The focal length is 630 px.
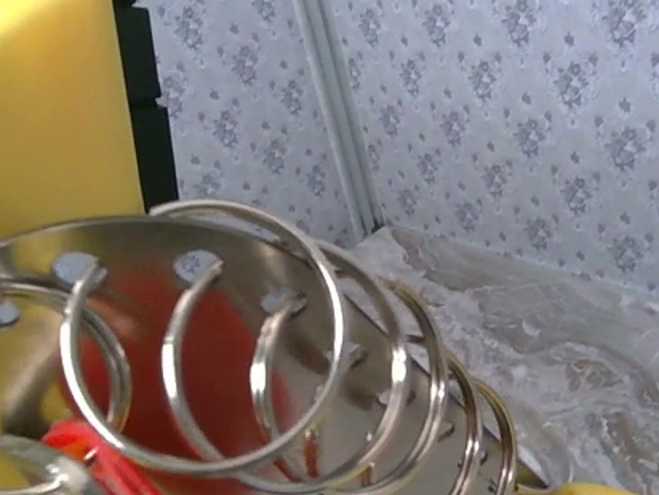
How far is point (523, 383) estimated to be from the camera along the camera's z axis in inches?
24.04

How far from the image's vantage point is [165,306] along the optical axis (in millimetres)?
69

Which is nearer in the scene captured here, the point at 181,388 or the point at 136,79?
the point at 181,388

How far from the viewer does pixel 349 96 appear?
92.9cm

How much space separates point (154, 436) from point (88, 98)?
0.039m

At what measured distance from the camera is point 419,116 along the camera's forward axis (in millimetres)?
847

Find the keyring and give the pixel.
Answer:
(275,364)

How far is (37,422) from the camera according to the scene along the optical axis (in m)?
0.067

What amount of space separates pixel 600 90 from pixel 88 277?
66.1cm

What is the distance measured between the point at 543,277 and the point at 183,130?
48.5cm

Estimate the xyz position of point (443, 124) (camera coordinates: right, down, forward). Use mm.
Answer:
(151, -161, 820)

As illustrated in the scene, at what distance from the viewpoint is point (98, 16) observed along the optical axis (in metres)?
0.076

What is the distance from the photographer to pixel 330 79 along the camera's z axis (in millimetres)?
915

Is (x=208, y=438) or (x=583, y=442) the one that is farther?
(x=583, y=442)

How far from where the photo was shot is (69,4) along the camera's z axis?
7.1cm

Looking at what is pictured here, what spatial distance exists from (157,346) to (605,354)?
63.2cm

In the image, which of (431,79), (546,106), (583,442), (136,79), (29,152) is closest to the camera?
(29,152)

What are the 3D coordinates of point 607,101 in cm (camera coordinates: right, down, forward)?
(28.5, -14.9, 62.9)
